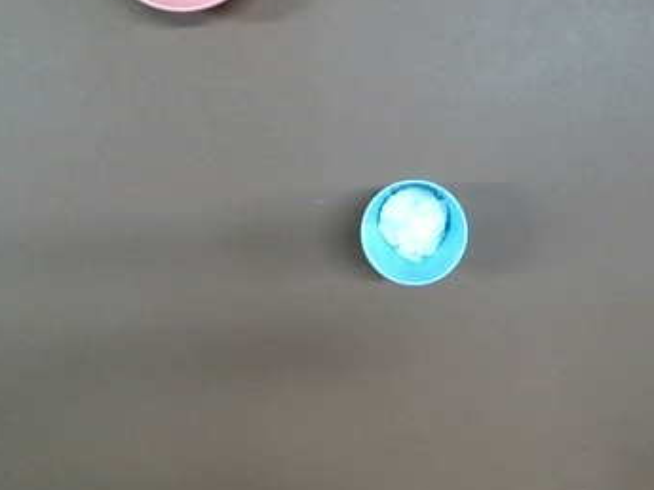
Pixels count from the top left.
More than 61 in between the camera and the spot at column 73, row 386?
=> no
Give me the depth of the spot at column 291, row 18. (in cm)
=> 58.7
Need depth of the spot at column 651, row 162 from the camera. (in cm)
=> 57.0
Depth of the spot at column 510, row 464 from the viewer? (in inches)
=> 24.8
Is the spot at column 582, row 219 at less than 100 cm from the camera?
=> yes
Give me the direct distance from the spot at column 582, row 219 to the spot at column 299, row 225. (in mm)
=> 232
